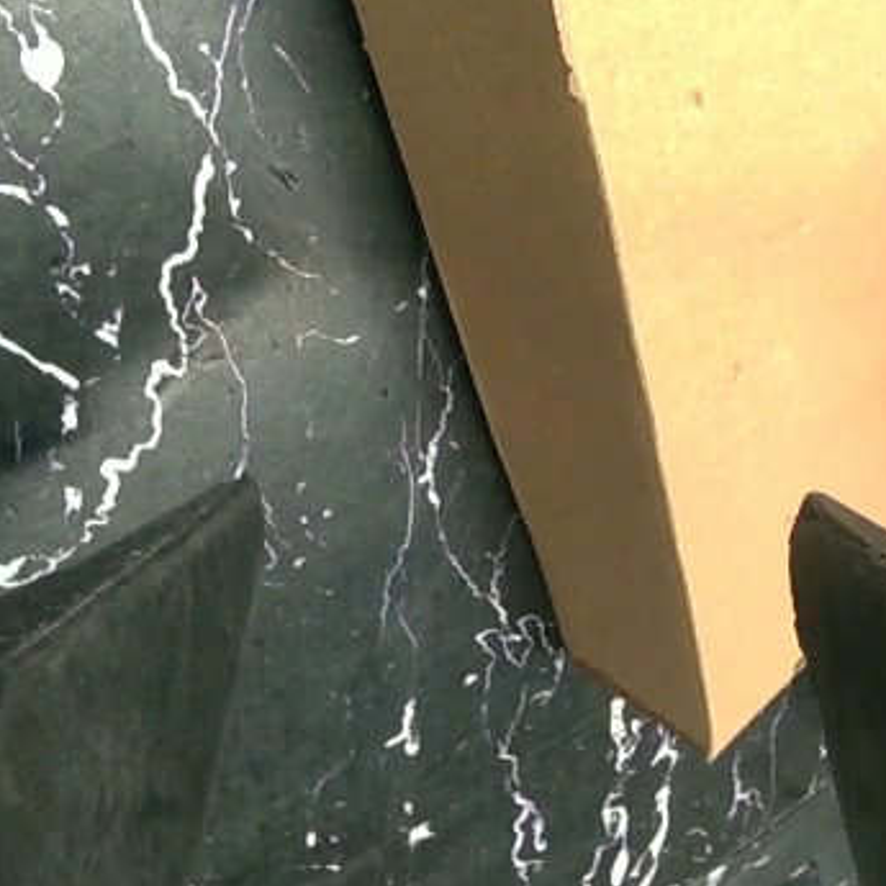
**Question:** Looking at this frame, how far are the fingertips from the cardboard at pixel (x=651, y=52) in cm?
**Answer:** 7.1 centimeters

